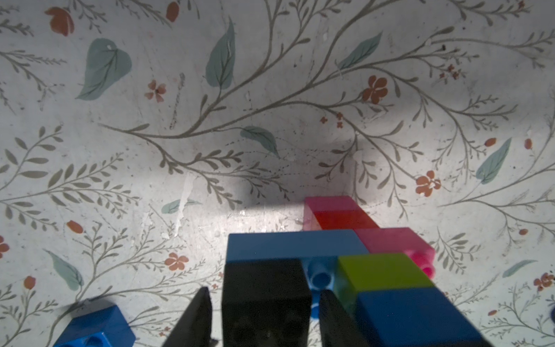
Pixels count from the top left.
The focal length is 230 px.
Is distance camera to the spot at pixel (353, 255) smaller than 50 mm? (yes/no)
no
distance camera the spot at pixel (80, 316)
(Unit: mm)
It's about 159 mm away.
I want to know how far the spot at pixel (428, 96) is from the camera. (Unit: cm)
14.9 cm.
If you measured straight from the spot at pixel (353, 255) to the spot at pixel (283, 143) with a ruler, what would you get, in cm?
The distance is about 7.1 cm.
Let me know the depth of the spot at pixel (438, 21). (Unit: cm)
13.6 cm.
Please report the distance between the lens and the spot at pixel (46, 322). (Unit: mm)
The camera is 157 mm from the spot at pixel (46, 322).
